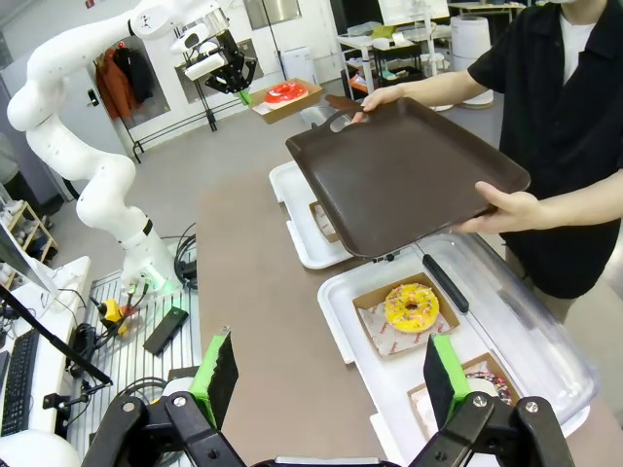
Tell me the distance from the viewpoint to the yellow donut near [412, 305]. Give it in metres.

The yellow donut near [412, 305] has a depth from the camera of 0.580 m.

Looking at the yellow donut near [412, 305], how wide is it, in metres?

The span of the yellow donut near [412, 305] from edge to edge is 0.091 m.

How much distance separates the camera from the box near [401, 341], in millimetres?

The box near [401, 341] has a depth from the camera of 556 mm.

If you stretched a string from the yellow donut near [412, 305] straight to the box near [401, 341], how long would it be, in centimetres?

The direct distance between the yellow donut near [412, 305] and the box near [401, 341] works out to 6.4 cm.

